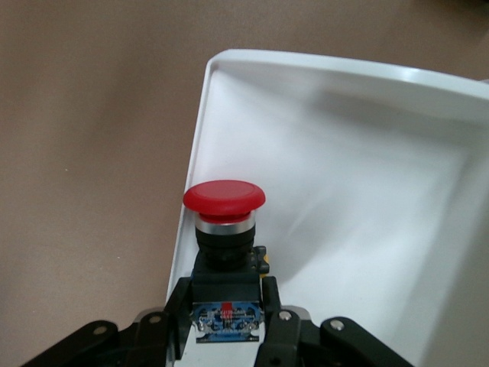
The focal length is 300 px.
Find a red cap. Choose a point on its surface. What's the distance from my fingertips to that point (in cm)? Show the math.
Where the fingertips would meet: at (226, 292), depth ≈ 16.4 cm
Red cap: at (221, 200), depth ≈ 13.2 cm
Ahead = object depth - fingertip depth = 13.2 - 16.4 = -3.2 cm
Right of the fingertips ≈ 0.0 cm
Down from the fingertips ≈ -5.3 cm
Total distance = √(ahead² + right² + down²) = √((-3.2)² + 0.0² + (-5.3)²) = 6.2 cm
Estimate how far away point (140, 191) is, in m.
0.31
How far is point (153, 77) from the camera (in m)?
0.28
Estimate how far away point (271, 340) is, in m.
0.10
